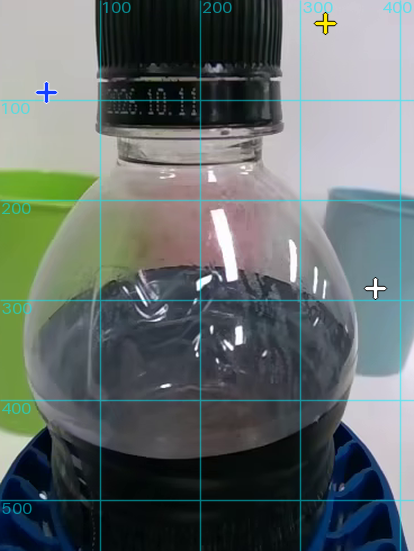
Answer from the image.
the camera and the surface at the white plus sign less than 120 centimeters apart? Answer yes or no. yes
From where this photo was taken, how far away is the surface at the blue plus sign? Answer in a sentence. Relative to the camera, the surface at the blue plus sign sits at a depth of 47.5 centimeters.
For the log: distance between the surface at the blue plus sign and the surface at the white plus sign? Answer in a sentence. The estimated distance from the surface at the white plus sign to the surface at the blue plus sign is 44.1 centimeters.
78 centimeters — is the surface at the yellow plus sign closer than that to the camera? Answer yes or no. yes
